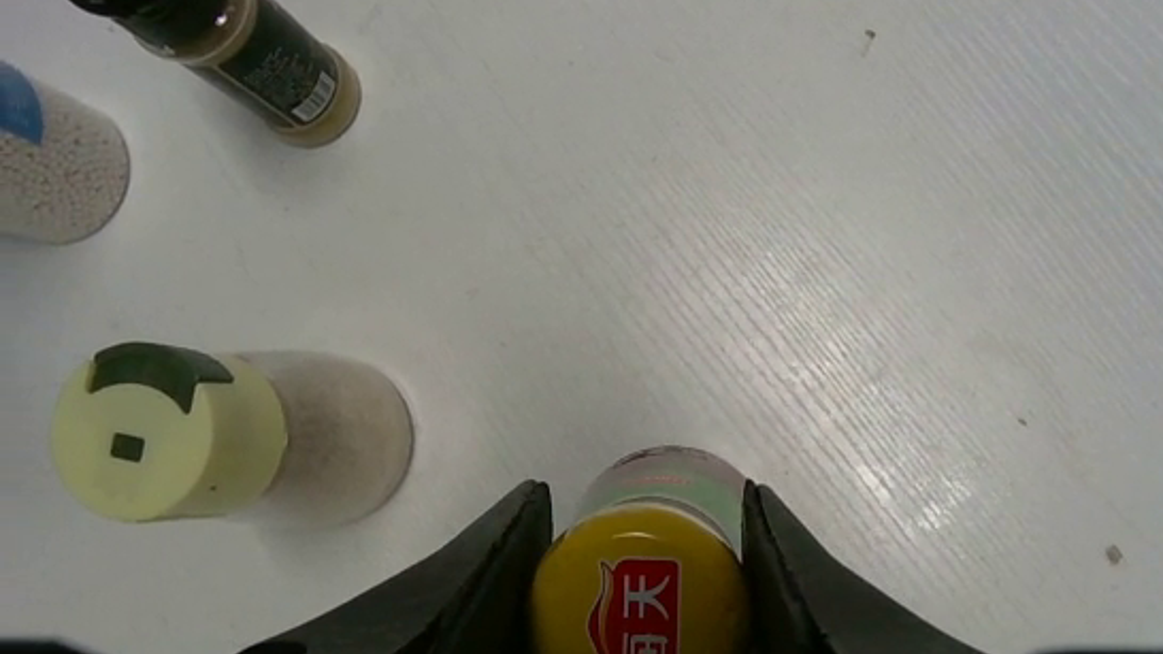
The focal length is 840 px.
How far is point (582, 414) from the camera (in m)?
0.31
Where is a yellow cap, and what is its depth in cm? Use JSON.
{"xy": [167, 431], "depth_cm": 21.4}
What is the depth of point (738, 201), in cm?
31.1
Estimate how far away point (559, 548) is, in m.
0.12
